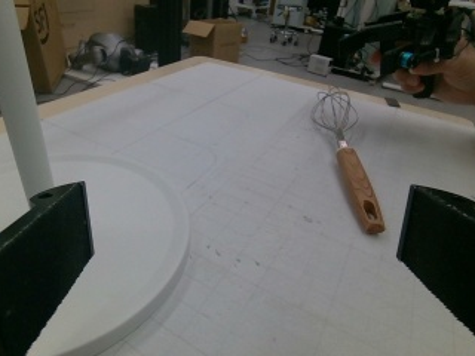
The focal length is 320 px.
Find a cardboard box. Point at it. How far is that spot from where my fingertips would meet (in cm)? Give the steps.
Where the fingertips would meet: pixel (239, 199), depth: about 11.4 cm
Cardboard box: pixel (215, 33), depth: about 251.9 cm
Forward = object depth - fingertip depth = 251.9 - 11.4 = 240.5 cm
Right of the fingertips: about 1.7 cm
Down from the fingertips: about -114.4 cm
Distance = sqrt(forward^2 + right^2 + down^2) = sqrt(240.5^2 + 1.7^2 + (-114.4)^2) = 266.3 cm
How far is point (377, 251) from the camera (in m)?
0.263
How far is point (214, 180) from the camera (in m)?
0.332
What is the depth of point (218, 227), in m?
0.270
